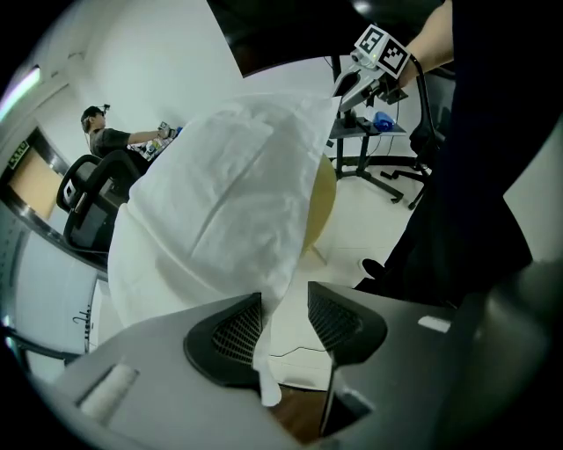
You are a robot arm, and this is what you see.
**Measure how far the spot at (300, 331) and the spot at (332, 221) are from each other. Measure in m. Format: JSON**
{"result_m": 0.810}

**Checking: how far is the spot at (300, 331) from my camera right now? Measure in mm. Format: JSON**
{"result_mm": 673}

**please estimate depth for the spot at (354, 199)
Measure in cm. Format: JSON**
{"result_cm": 103.8}

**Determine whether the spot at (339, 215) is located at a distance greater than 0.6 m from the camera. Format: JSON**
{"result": true}

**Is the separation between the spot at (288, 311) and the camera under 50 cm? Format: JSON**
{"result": false}

